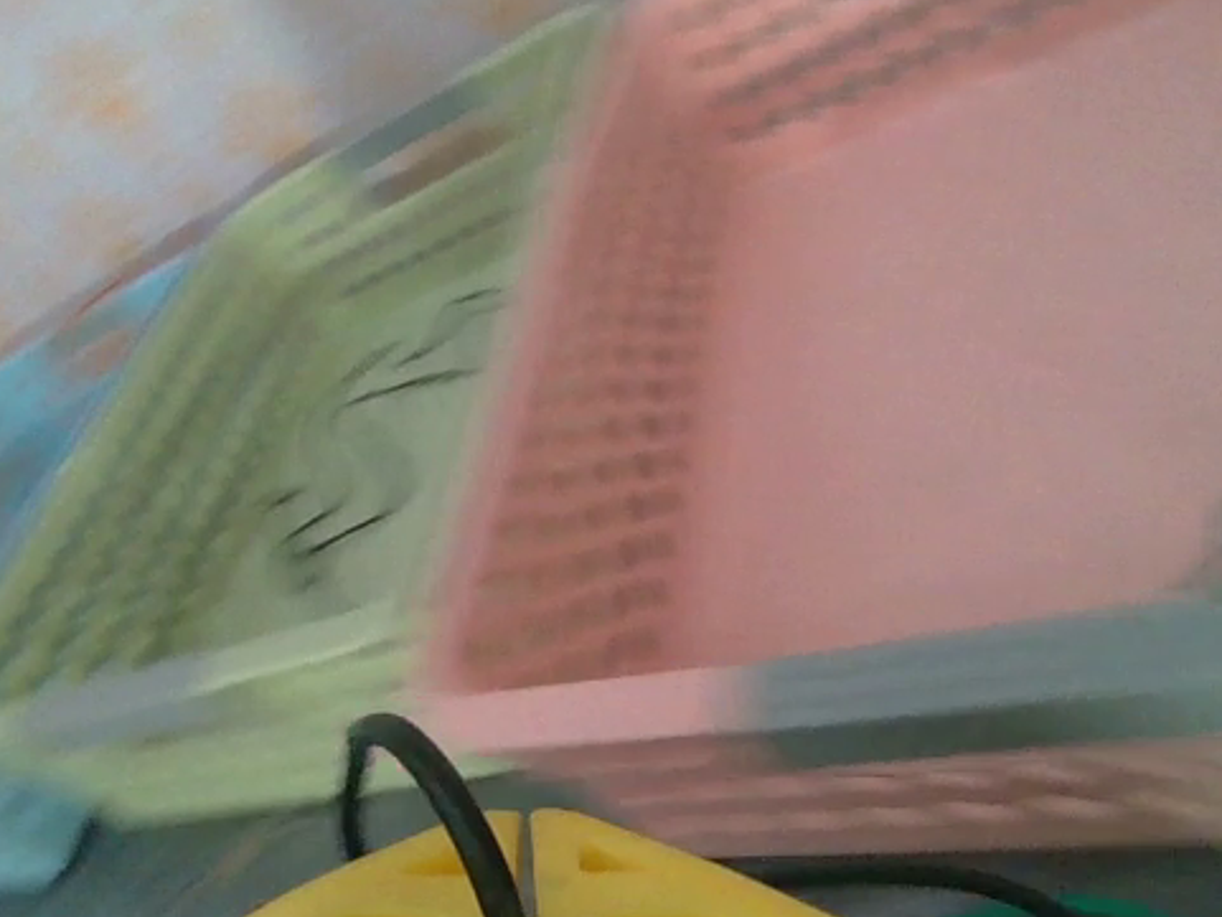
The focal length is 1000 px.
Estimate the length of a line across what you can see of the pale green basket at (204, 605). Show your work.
Real size ≈ 32.5 cm
Edges: (101, 802), (570, 14)
Size in pixels = √((570 - 101)² + (802 - 14)²) = 917 px
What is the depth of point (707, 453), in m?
0.297
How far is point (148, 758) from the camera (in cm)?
28.4
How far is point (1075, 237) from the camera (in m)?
0.269
